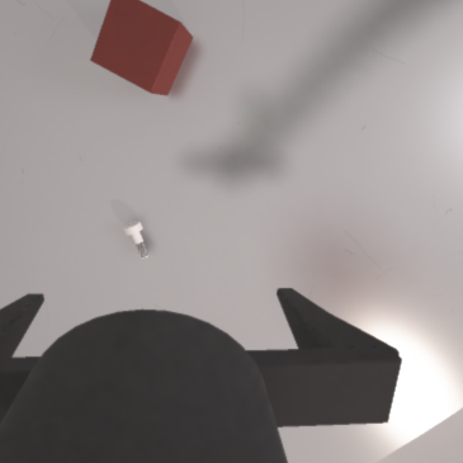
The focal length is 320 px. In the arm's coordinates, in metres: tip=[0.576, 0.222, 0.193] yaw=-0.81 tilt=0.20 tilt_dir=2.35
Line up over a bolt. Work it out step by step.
Bolt: pixel (137, 237)
Going straight down, the gripper lands at: (206, 201)
Error right in the picture ≈ -0.058 m
Error up in the picture ≈ -0.032 m
Picture right, in the arm's axes = (cos(yaw), sin(yaw)) = (cos(-0.81), sin(-0.81)) = (0.689, -0.724)
Picture up, in the arm's axes = (-sin(yaw), cos(yaw)) = (0.724, 0.689)
Move = error right · picture right + error up · picture up = -0.058 · (0.689, -0.724) + (-0.032) · (0.724, 0.689) = (-0.063, 0.020) m
Goal = tip + move = (0.576, 0.222) + (-0.063, 0.020) = (0.513, 0.242) m
Length of the move = √((-0.063)² + 0.020²) = 0.066 m
Lined up to begin with (within 0.02 m)? 0.066 ≥ 0.02, so no
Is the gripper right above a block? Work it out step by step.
Block: pixel (141, 43)
Going straight down, the gripper lands at: (206, 201)
Error right in the picture ≈ -0.035 m
Error up in the picture ≈ 0.113 m
Picture right, in the arm's axes = (cos(yaw), sin(yaw)) = (cos(-0.81), sin(-0.81)) = (0.689, -0.724)
Picture up, in the arm's axes = (-sin(yaw), cos(yaw)) = (0.724, 0.689)
Move = error right · picture right + error up · picture up = -0.035 · (0.689, -0.724) + 0.113 · (0.724, 0.689) = (0.058, 0.103) m
Goal = tip + move = (0.576, 0.222) + (0.058, 0.103) = (0.634, 0.325) m
Length of the move = √(0.058² + 0.103²) = 0.118 m
Lined up (within 0.02 m)? 0.118 ≥ 0.02, so no
